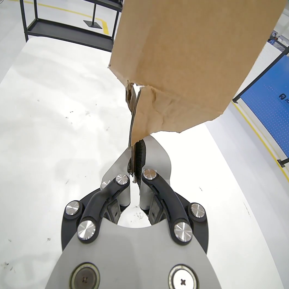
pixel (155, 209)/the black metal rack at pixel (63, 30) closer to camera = pixel (155, 209)
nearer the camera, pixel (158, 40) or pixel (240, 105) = pixel (158, 40)
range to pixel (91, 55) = 17.7 inches
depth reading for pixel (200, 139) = 16.6 inches
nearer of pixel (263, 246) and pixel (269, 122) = pixel (263, 246)
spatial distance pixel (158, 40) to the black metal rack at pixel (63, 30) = 69.5 inches
